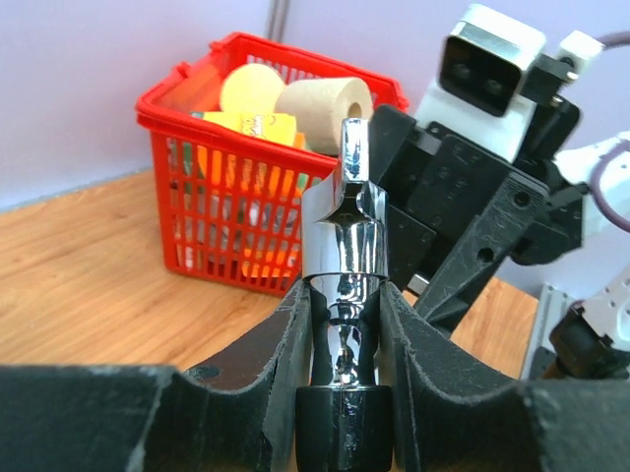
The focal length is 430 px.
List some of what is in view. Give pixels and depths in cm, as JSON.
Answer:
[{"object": "chrome faucet", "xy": [346, 231], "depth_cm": 12.5}]

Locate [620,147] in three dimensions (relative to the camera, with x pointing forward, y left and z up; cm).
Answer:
(32.1, -24.6, 7.2)

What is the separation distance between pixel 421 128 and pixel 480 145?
0.034 m

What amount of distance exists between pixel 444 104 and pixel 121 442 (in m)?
0.230

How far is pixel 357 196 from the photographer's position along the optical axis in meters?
0.124

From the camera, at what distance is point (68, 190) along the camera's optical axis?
2.261ft

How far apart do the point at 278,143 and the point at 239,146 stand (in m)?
0.052

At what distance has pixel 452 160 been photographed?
0.219 m

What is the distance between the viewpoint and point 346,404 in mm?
106

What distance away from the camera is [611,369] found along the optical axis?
1.504ft

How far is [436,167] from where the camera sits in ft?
0.734

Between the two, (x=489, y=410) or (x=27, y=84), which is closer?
(x=489, y=410)

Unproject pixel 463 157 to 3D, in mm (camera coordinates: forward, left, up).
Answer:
(216, -77, 41)

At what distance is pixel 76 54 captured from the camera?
62.1 centimetres

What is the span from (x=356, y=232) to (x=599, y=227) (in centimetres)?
29.1

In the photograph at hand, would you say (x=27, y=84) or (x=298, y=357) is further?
(x=27, y=84)

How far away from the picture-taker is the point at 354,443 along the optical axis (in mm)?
104

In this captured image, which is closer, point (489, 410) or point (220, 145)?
point (489, 410)
